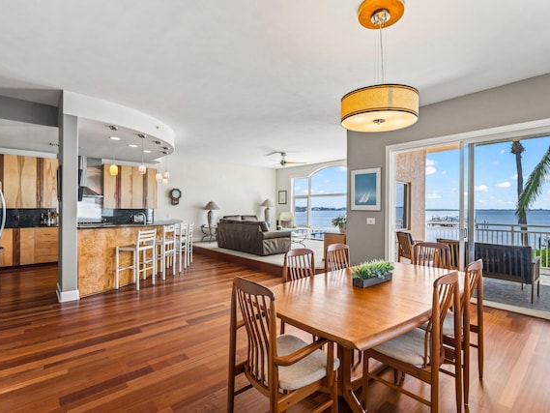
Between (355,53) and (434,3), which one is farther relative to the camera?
(355,53)

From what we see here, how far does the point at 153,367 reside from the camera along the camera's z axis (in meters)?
2.36

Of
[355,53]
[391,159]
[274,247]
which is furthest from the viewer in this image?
[274,247]

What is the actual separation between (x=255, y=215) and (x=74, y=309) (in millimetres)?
7277

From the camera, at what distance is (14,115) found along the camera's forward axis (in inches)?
161

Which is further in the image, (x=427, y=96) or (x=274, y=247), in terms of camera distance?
(x=274, y=247)

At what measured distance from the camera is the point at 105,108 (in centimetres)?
416

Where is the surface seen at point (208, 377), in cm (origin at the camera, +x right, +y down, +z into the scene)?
(-48, 126, 219)

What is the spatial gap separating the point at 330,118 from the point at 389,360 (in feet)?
12.9

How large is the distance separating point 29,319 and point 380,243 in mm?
4490

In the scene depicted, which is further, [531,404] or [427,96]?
[427,96]

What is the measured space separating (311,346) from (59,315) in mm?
3361

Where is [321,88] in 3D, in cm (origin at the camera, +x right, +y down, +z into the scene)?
(57, -144, 358)

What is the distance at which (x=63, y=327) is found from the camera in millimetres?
3133

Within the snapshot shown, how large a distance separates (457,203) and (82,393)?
4373 mm

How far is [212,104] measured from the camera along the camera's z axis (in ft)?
13.9

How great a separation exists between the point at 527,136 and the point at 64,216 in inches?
224

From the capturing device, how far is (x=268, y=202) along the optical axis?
34.9ft

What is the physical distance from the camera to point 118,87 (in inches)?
144

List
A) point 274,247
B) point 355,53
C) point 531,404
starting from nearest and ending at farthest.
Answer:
point 531,404 < point 355,53 < point 274,247

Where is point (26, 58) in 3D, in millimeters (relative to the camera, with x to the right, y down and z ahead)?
(-2424, -1449, 3001)

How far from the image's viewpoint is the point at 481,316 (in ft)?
6.63

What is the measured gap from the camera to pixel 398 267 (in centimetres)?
273
